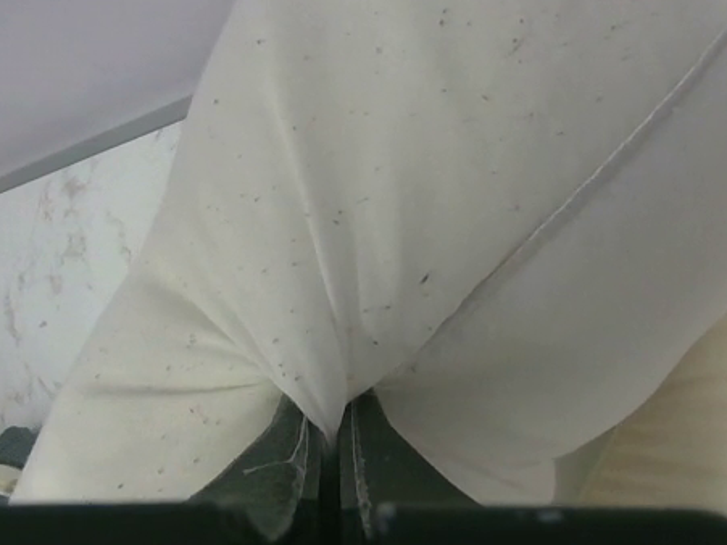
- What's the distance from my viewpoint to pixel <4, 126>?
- Roughly 25.2 inches
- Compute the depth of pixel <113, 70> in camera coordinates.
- Roughly 21.9 inches
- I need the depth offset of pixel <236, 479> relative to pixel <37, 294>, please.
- Roughly -22.2 inches
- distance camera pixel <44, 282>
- Roughly 25.5 inches
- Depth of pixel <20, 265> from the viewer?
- Roughly 26.7 inches
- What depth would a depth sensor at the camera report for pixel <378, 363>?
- Roughly 5.3 inches
